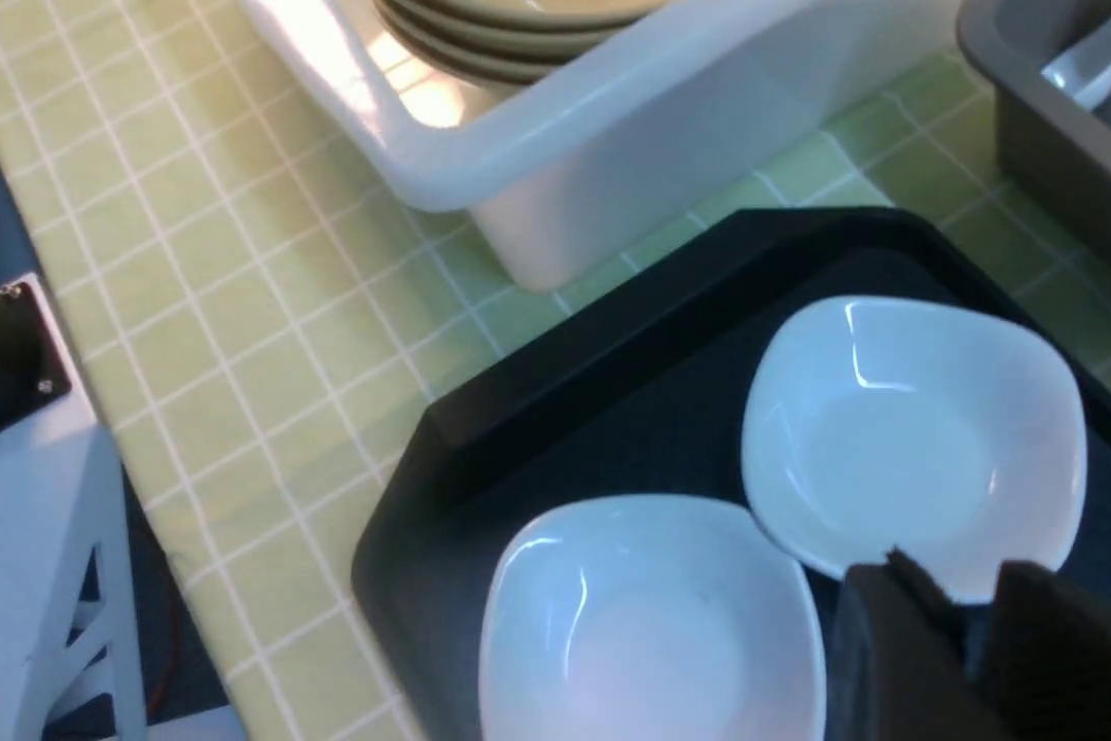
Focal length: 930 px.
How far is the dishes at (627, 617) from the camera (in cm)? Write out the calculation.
Real size ≈ 12.7 cm
Endpoints: (484, 617), (817, 617)
Apparent size = 817 - 484 = 333 px
Depth = focal length × real size / apparent size = 930 × 12.7 / 333 = 35.5 cm
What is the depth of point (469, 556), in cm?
40.1
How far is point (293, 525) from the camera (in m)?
0.420
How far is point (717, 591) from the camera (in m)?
0.369
